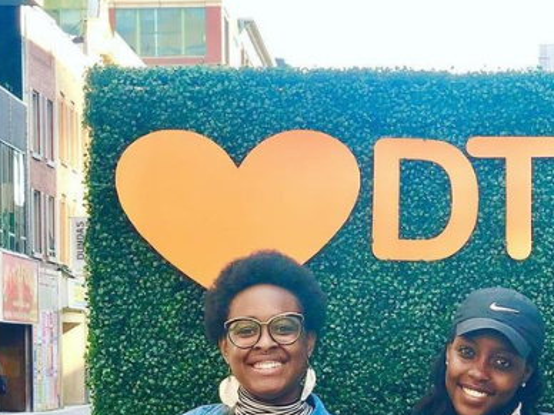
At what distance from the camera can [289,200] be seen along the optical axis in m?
8.65

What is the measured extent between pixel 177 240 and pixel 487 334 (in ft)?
12.5

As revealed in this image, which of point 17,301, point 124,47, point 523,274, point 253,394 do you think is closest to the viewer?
point 253,394

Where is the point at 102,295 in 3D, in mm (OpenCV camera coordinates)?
(-867, 439, 8670)

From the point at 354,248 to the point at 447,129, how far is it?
2.54ft

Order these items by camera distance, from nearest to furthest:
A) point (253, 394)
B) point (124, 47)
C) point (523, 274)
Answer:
1. point (253, 394)
2. point (523, 274)
3. point (124, 47)

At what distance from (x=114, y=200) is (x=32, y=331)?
137 ft

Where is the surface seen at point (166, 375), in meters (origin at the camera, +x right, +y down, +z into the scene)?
(-0.55, 0.83, 8.60)

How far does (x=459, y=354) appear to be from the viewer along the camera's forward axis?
16.6 feet

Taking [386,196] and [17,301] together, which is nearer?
[386,196]

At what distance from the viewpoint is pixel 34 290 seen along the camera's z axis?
166 ft

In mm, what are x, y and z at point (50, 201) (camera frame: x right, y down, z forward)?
(-6950, -173, 53820)

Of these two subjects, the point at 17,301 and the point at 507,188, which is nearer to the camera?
the point at 507,188

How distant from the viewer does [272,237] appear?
8.69 m

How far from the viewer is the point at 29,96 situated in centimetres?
4978

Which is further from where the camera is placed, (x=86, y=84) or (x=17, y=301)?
(x=17, y=301)

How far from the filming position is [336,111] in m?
8.79

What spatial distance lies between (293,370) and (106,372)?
3.96m

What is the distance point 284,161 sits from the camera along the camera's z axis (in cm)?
872

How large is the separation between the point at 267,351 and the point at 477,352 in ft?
2.12

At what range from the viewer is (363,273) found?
28.5 ft

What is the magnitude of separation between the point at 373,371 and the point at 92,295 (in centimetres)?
145

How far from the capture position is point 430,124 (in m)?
8.80
